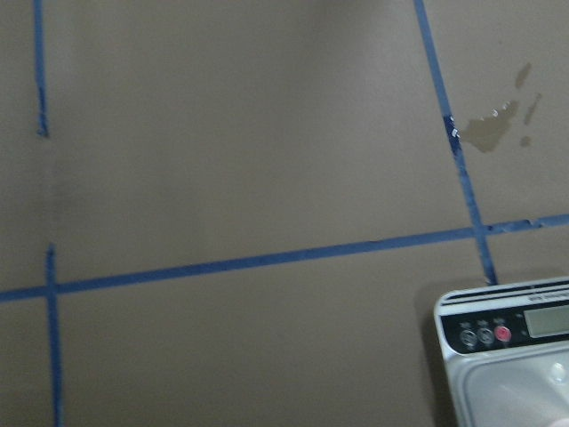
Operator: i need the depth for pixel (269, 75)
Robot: 42.4 cm from the camera.
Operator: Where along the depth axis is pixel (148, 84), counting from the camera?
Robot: 42.4 cm, roughly.
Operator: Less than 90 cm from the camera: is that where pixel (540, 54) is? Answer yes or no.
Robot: Yes.
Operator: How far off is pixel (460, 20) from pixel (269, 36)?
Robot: The distance is about 20.0 cm.
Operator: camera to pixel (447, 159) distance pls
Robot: Around 40.4 cm.
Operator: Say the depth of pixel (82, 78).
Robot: I'd say 42.7 cm.
